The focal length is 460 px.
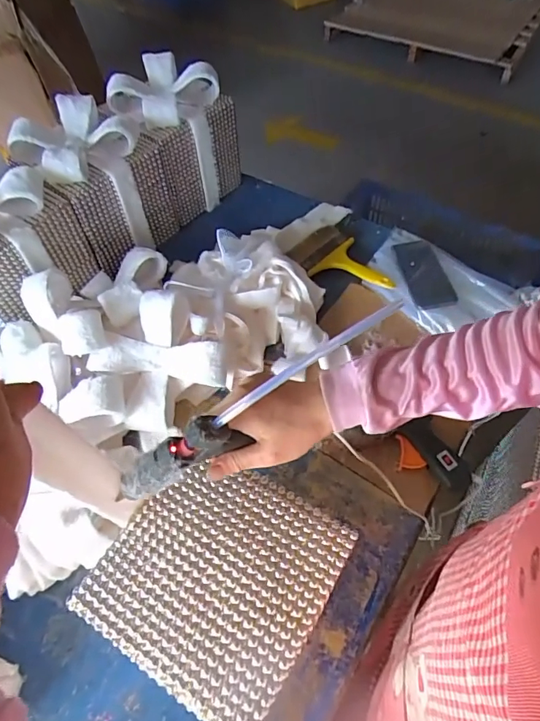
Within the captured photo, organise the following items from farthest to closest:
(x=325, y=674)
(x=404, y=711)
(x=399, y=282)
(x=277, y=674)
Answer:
1. (x=399, y=282)
2. (x=325, y=674)
3. (x=404, y=711)
4. (x=277, y=674)

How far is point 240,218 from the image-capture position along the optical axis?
106.1 centimetres

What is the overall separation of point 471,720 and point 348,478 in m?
0.39

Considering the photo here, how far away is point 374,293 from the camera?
2.829 feet

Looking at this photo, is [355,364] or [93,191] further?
[93,191]

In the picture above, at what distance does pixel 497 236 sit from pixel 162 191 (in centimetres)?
106.0

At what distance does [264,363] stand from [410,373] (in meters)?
0.41

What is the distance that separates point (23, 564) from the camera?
571 mm

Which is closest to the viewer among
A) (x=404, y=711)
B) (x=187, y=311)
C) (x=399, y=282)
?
(x=404, y=711)

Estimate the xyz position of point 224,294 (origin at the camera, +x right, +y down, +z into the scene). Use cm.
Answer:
(-7.5, -10.9, 75.8)

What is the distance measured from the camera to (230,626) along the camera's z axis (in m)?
0.40

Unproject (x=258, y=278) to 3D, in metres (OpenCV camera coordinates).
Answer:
(-0.021, -0.142, 0.797)

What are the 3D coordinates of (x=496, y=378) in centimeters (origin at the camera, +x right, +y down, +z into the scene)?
(18.5, 1.4, 37.7)

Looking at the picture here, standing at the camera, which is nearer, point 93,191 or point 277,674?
point 277,674

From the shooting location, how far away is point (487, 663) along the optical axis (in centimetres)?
26.0

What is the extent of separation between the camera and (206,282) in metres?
0.75

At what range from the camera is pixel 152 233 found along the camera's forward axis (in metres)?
0.94

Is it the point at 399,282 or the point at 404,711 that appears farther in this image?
the point at 399,282

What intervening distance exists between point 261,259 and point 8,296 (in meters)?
0.42

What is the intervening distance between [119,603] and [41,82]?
2.38 meters

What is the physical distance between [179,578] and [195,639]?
0.05 metres

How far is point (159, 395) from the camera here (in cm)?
69.2

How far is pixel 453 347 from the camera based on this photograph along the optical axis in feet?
1.29
